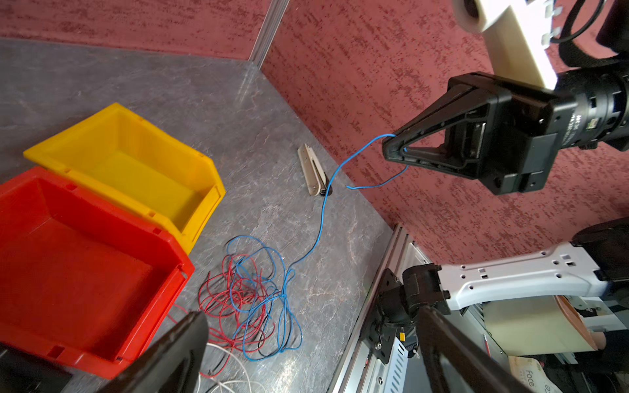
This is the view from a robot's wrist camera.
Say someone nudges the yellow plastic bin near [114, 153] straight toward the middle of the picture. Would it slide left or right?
Right

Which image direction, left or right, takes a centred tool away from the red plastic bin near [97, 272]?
Right

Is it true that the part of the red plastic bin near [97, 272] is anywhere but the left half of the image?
No

